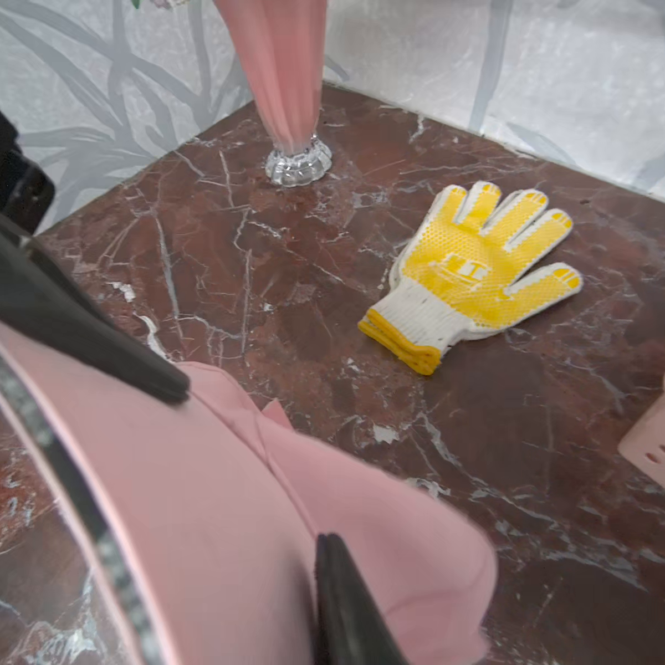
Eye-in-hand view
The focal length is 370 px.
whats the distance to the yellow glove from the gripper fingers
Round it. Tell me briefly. Around 32 cm, I'd say.
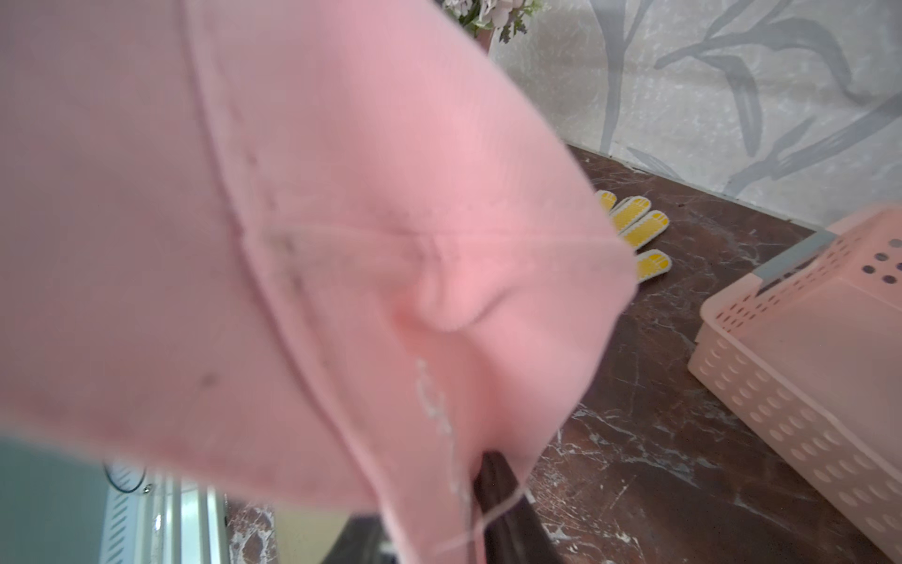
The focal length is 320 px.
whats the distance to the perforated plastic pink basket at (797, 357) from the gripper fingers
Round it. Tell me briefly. Around 38 cm, I'd say.
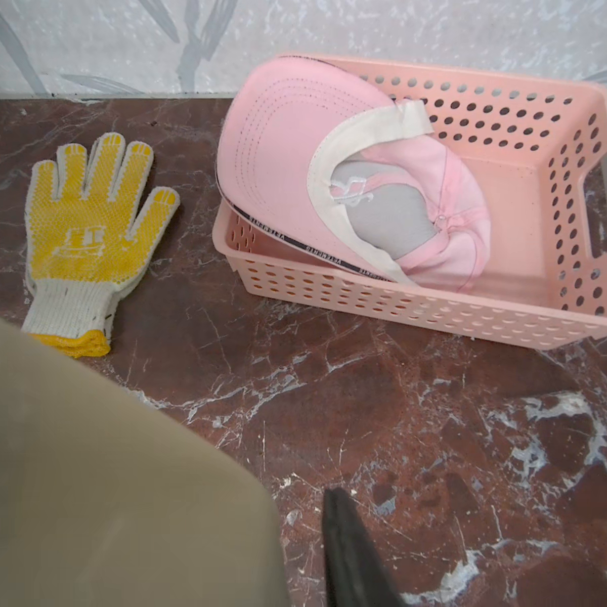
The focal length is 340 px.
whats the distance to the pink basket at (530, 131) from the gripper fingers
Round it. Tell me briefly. Around 39 cm, I'd say.
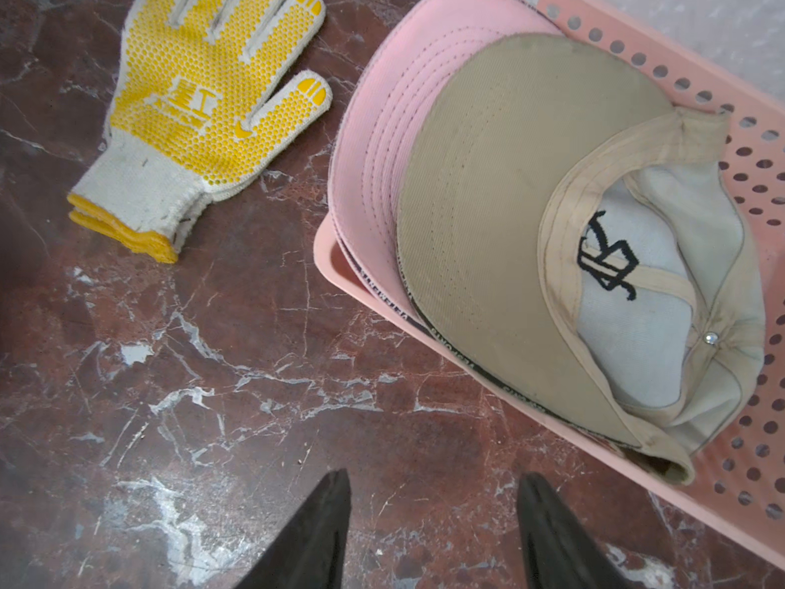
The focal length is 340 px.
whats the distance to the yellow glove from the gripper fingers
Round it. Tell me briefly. Around 27 cm, I'd say.
